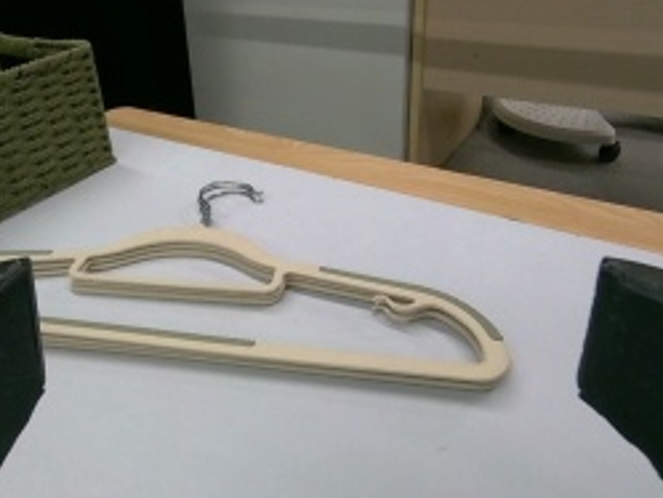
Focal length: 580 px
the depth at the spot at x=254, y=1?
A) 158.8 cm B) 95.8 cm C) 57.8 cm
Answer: A) 158.8 cm
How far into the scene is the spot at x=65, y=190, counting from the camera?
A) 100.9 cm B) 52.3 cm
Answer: B) 52.3 cm
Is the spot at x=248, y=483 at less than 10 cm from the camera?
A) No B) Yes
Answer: A) No
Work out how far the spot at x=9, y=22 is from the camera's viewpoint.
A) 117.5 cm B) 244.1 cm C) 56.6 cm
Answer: A) 117.5 cm
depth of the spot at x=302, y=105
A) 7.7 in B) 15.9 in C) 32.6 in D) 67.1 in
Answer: D) 67.1 in
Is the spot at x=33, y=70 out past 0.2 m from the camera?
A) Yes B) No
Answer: A) Yes
